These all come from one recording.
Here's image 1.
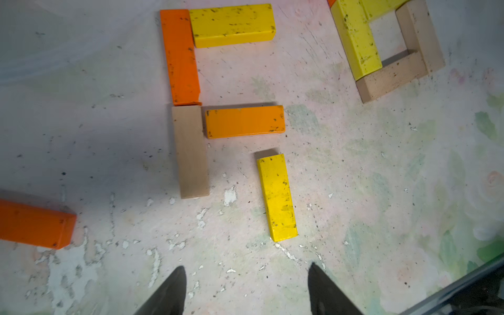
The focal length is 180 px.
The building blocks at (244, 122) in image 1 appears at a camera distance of 19cm.
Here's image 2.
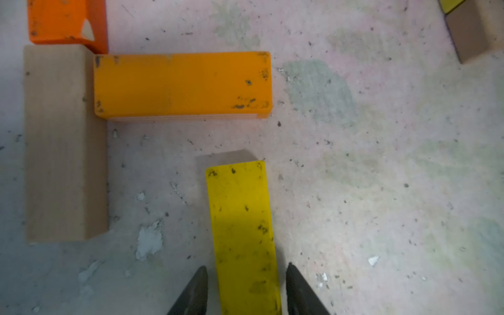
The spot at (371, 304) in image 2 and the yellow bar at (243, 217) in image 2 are 9cm apart.
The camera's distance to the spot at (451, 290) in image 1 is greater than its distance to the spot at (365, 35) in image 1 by 5cm.
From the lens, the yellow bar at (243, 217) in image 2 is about 8cm away.
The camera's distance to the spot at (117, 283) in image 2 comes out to 9cm.
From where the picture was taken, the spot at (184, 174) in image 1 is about 18cm away.
